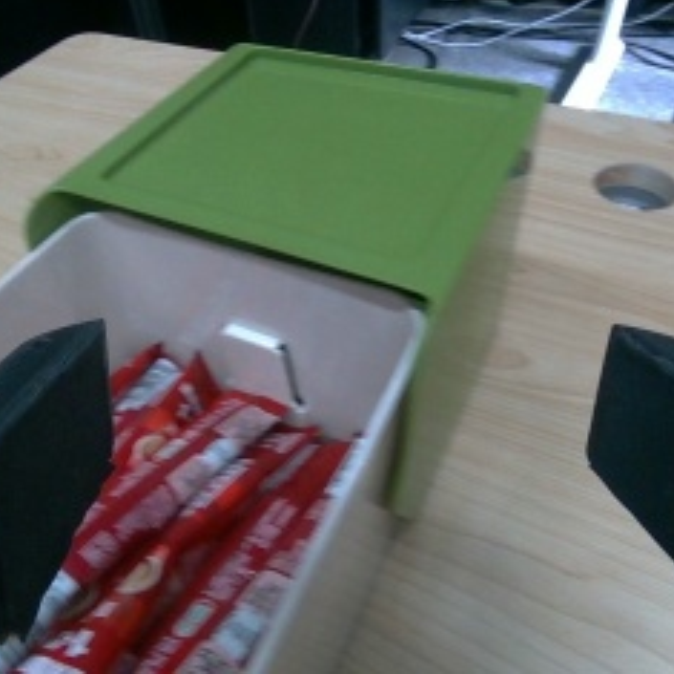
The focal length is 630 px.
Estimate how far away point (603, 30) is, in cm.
163.3
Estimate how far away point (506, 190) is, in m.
0.20
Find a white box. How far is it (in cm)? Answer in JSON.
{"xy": [121, 271], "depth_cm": 23.4}
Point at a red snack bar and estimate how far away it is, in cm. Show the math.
Position in the image: (245, 552)
Edges: (221, 543), (257, 572)
Size in pixels = sqrt((257 - 221)^2 + (572 - 543)^2) = 46 px
True size ≈ 1.4 cm
Distance = focal length * true size / size in pixels = 630 * 1.4 / 46 = 19.2 cm
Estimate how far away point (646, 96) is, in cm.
157.4
